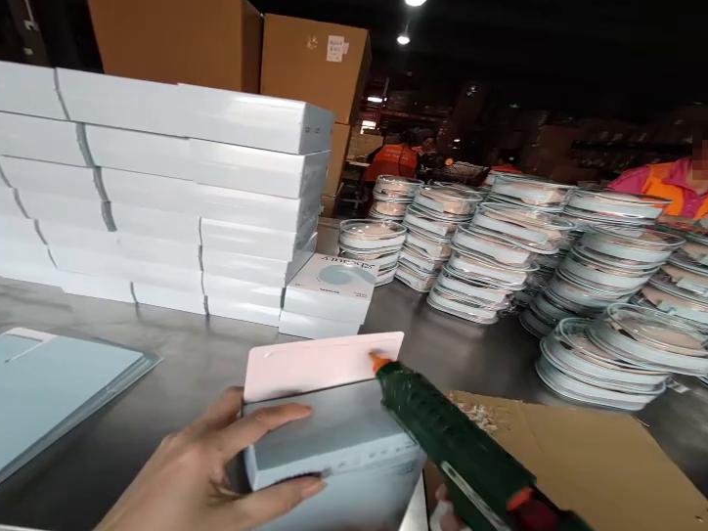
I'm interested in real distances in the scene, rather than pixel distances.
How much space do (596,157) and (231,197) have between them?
6275 millimetres

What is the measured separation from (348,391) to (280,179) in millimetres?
308

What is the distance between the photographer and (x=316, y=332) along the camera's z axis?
54.8cm

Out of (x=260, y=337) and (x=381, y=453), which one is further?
(x=260, y=337)

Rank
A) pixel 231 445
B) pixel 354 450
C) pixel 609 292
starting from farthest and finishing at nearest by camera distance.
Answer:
pixel 609 292, pixel 354 450, pixel 231 445

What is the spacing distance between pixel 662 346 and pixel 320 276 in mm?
512

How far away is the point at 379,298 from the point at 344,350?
61.0 centimetres

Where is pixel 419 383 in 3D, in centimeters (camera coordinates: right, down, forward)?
(4.5, 10.9, 22.1)

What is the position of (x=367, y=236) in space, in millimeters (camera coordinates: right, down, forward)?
(28, -89, 701)

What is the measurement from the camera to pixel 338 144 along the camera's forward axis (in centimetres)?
175.3

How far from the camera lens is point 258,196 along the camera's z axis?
396 mm

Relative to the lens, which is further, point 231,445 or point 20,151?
point 20,151

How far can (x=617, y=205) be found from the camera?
62.0 centimetres

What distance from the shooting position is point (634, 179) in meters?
1.180

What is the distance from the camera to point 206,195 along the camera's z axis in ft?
1.340

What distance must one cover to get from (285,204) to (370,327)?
605mm

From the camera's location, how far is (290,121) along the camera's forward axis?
0.317 m

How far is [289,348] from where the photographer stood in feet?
0.781

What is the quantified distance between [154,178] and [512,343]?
0.799 metres

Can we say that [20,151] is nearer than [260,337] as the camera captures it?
Yes

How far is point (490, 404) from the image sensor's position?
46.3cm

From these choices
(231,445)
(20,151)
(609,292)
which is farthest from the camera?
(609,292)

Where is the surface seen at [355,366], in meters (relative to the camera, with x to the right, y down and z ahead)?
(0.000, 0.114, 0.268)
